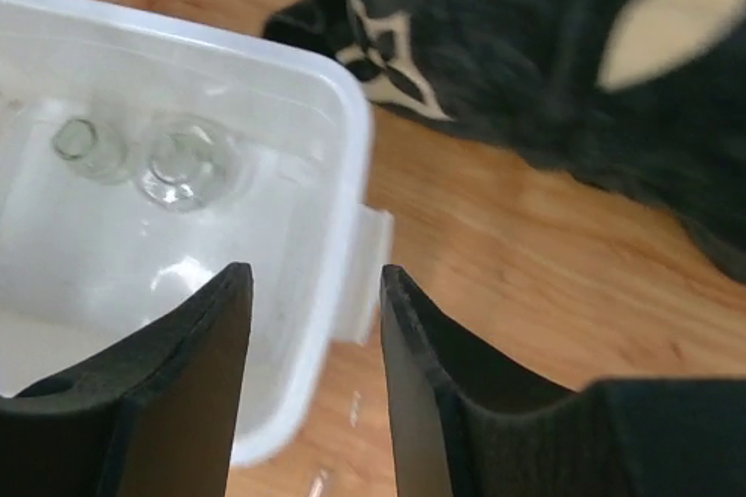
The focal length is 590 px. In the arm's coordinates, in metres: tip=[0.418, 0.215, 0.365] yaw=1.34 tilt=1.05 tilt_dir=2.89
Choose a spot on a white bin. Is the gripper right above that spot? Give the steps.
White bin: pixel (6, 265)
Where the gripper would land: (316, 294)
Offset right in the image: about -0.261 m
Offset up in the image: about 0.027 m
Image right, in the arm's axes = (cos(yaw), sin(yaw)) = (cos(1.34), sin(1.34)) = (0.229, 0.973)
Image up, in the arm's axes = (-sin(yaw), cos(yaw)) = (-0.973, 0.229)
Move = offset right * image right + offset up * image up = -0.261 * (0.229, 0.973) + 0.027 * (-0.973, 0.229) = (-0.086, -0.248) m
New position = tip + move = (0.418, 0.215) + (-0.086, -0.248) = (0.332, -0.033) m
Distance to move = sqrt((-0.086)^2 + (-0.248)^2) = 0.262 m
Lined up (within 0.02 m)? 0.262 >= 0.02, so no
